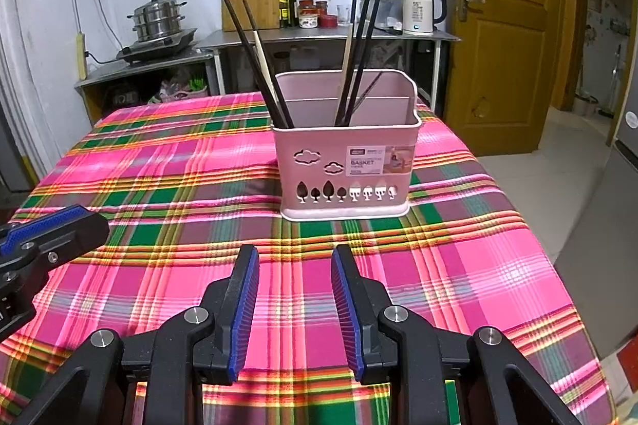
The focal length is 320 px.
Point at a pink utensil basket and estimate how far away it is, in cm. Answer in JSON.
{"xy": [352, 171], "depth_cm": 31.7}
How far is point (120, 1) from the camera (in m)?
1.48
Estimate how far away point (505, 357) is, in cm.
5.6
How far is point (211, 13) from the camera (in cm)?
158.4
